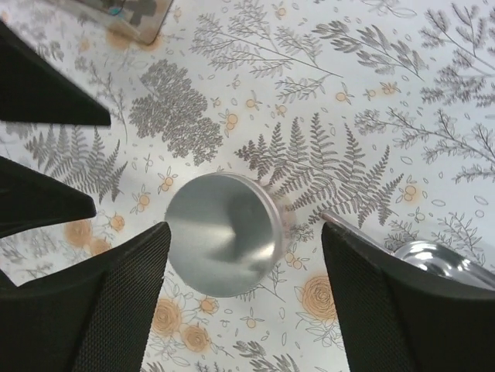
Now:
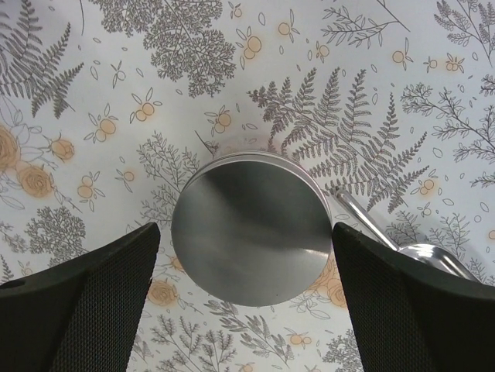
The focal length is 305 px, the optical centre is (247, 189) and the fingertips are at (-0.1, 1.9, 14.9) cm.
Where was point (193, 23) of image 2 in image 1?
[191, 117]
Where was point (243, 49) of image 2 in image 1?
[225, 124]
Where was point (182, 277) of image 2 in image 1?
[211, 319]
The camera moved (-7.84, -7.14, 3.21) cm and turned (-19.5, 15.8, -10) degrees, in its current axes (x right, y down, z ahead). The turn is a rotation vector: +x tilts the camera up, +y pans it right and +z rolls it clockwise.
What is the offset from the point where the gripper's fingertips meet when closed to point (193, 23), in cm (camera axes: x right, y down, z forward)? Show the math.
In image 1: (191, 117)
Lens distortion: small
Corrected for the turn = (191, 117) rotated by (19.5, -15.8, 10) degrees = (106, -43)
Disparity in x = 106 - 193 = -87 px
Pixels from centre = 106 - 247 = -141 px
Depth = (focal length * move right - pixels from centre * move ahead) / disparity = (305 * (-7.84) - (-141) * 3.21) / (-87) = (-2391.2 - (-452.61)) / (-87) = -1938.59 / (-87) = 22.3 cm
Right of the camera = (x - centre x) * depth / focal length = (193 - 247) * 22.3 / 305 = -3.9 cm
Down from the camera = (y - centre y) * depth / focal length = (23 - 189) * 22.3 / 305 = -12.1 cm
Offset = (right, down, depth) - fingertips = (-3.9, -12.1, 22.3) - (-0.1, 1.9, 14.9) = (-3.8, -14.0, 7.4) cm
Between the fingers? no
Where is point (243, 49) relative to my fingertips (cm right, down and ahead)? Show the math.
In image 1: (225, 124)
Lens distortion: small
Corrected for the turn = (225, 124) rotated by (19.5, -15.8, 10) degrees = (151, -19)
Disparity in x = 151 - 243 = -92 px
Pixels from centre = 151 - 247 = -96 px
Depth = (focal length * move right - pixels from centre * move ahead) / disparity = (305 * (-7.84) - (-96) * 3.21) / (-92) = (-2391.2 - (-308.16)) / (-92) = -2083.04 / (-92) = 22.6 cm
Right of the camera = (x - centre x) * depth / focal length = (243 - 247) * 22.6 / 305 = -0.3 cm
Down from the camera = (y - centre y) * depth / focal length = (49 - 189) * 22.6 / 305 = -10.4 cm
Offset = (right, down, depth) - fingertips = (-0.3, -10.4, 22.6) - (-0.1, 1.9, 14.9) = (-0.2, -12.3, 7.7) cm
Between the fingers? no
